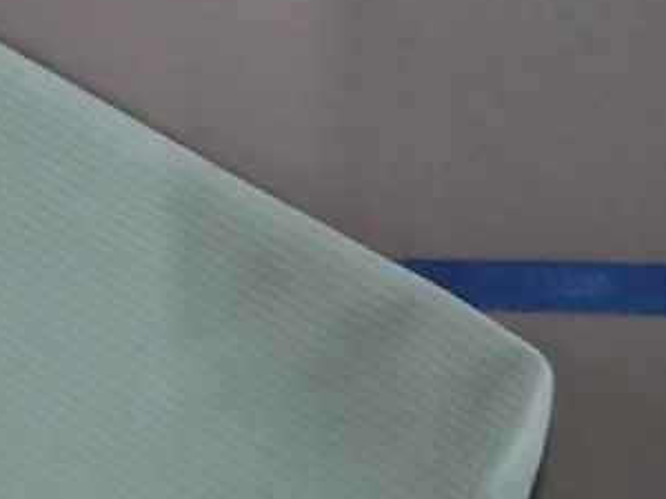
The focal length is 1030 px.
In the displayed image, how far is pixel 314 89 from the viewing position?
0.20 m

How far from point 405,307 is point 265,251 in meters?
0.03

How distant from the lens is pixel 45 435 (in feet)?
0.70

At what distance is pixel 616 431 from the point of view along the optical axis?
19.3 centimetres

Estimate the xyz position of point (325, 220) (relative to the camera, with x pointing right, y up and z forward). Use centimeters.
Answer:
(-0.1, 0.6, 20.2)

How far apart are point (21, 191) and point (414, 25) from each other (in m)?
0.09

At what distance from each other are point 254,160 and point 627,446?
91 mm

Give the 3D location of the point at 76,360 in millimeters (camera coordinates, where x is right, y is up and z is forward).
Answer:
(-51, -22, 213)

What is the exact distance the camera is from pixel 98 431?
21.2 centimetres

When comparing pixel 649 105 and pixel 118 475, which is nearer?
pixel 649 105

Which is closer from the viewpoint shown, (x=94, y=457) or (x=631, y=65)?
(x=631, y=65)

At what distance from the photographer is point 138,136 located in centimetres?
20.9

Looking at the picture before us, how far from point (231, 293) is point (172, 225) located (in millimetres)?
18

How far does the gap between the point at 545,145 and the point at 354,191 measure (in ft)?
0.12

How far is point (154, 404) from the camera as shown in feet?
0.69

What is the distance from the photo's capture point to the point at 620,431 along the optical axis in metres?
0.19

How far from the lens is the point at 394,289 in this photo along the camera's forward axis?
197mm

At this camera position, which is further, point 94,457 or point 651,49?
point 94,457

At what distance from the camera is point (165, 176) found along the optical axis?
0.682 ft

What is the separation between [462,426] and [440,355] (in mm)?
14

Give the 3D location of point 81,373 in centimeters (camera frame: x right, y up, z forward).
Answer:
(-5.0, -2.5, 21.2)
